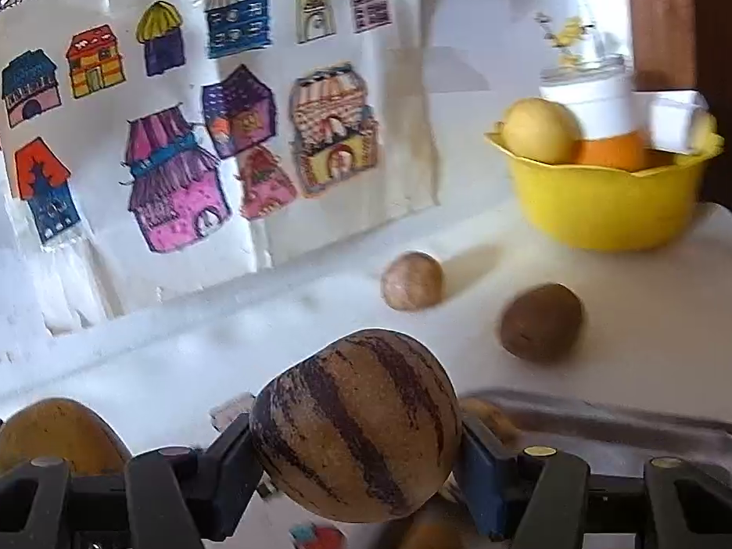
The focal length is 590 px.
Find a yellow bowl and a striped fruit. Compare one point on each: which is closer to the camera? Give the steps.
Yellow bowl: pixel (587, 208), depth ~ 43.8 cm
Striped fruit: pixel (357, 430), depth ~ 11.3 cm
Comparison: 11.3 < 43.8
Answer: striped fruit
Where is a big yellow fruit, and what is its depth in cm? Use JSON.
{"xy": [540, 130], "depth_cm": 42.2}
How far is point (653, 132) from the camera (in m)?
0.46
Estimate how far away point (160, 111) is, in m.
0.41
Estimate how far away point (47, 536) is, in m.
0.06
